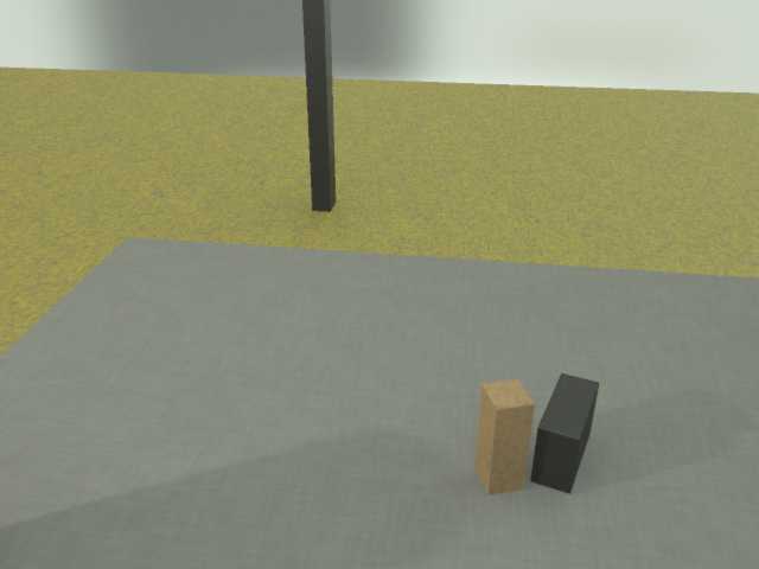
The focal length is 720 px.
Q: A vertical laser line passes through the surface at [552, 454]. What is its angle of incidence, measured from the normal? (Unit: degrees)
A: 90 deg
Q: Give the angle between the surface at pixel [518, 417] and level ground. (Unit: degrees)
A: 90 deg
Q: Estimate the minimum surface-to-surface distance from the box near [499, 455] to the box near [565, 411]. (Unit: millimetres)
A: 6 mm
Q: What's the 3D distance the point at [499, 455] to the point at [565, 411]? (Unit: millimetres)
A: 48 mm
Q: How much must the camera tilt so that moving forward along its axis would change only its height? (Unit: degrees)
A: 61 deg
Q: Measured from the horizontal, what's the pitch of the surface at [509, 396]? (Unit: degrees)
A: 0 deg
